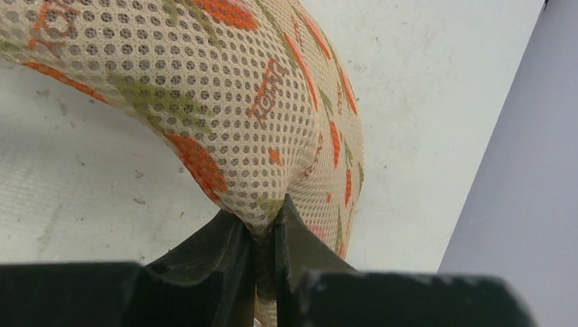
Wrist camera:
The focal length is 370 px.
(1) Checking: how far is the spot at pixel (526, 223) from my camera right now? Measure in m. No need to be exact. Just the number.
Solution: 0.60
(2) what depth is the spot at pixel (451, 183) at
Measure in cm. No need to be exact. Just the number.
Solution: 59
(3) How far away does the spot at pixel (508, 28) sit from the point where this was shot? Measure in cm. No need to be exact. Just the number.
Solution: 58
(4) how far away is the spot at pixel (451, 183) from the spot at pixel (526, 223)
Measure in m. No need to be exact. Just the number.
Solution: 0.14
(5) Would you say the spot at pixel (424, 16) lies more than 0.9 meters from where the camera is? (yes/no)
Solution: No
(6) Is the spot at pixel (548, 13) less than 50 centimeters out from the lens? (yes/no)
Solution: No
